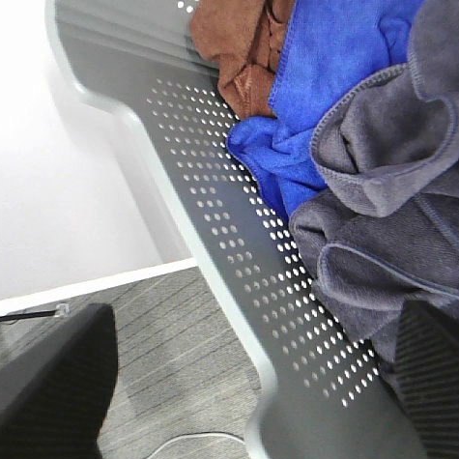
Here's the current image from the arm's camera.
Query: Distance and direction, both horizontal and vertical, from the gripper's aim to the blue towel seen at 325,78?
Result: Correction is 53 mm right and 40 mm up.
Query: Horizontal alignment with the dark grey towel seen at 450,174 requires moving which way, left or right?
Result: Right.
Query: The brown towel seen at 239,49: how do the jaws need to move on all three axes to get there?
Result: Roughly 8 mm left, 58 mm up and 279 mm forward.
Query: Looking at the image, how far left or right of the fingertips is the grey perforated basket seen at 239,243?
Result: It's 8 mm left.
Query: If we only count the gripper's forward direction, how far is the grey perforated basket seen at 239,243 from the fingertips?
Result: Looks like 178 mm.
